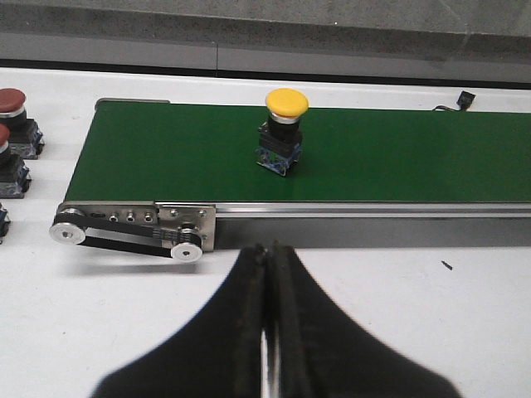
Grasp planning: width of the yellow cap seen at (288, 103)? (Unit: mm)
around 36 mm

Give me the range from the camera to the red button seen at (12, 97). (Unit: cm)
around 42.7 cm

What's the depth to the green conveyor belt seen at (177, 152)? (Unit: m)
around 0.401 m

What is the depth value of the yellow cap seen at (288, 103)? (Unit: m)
around 0.345 m

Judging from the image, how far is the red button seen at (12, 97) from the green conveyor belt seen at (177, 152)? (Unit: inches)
around 7.5 in

